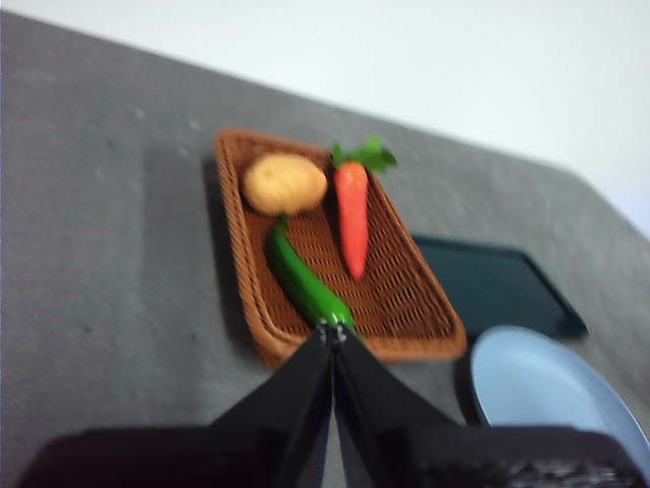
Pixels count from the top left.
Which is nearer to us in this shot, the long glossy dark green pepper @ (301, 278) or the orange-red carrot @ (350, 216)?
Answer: The long glossy dark green pepper.
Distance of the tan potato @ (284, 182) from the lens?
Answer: Around 457 mm.
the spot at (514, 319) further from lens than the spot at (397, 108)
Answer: No.
